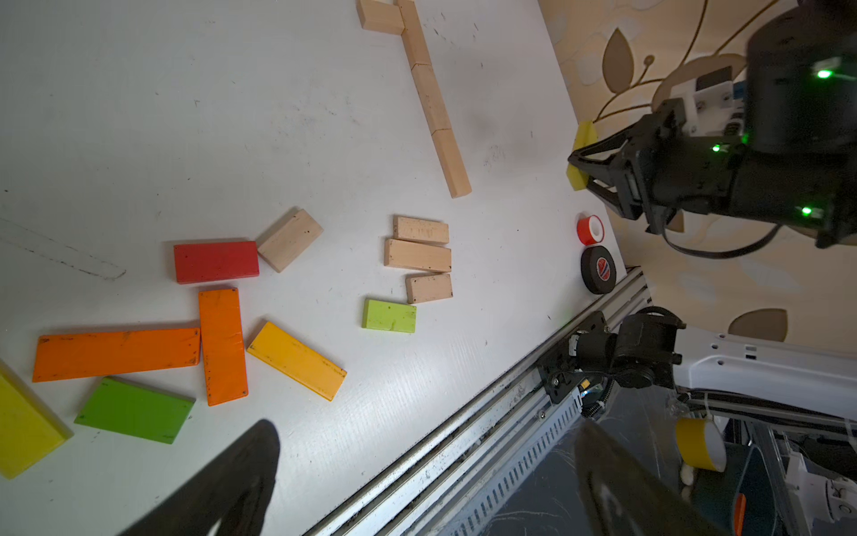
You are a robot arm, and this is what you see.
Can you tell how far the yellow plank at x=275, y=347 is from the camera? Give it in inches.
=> 11 inches
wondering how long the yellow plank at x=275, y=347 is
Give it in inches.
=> 3 inches
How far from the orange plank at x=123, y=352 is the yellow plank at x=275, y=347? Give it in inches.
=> 4 inches
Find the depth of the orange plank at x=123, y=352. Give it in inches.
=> 9 inches
